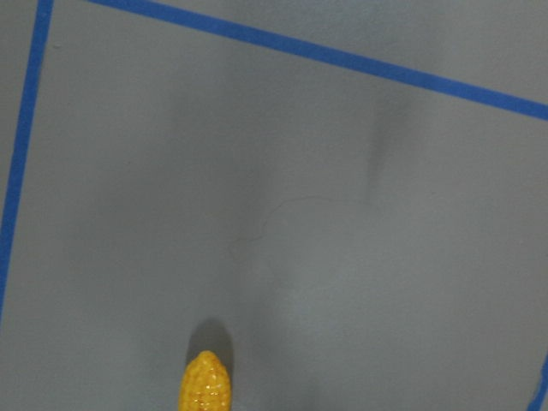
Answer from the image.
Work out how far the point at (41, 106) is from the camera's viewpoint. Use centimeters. 26.4 cm
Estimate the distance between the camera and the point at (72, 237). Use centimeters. 27.8 cm
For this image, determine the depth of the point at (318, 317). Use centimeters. 28.4 cm
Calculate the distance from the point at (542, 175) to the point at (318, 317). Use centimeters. 18.3 cm
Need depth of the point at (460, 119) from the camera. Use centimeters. 26.4 cm
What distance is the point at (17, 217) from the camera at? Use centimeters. 27.6 cm
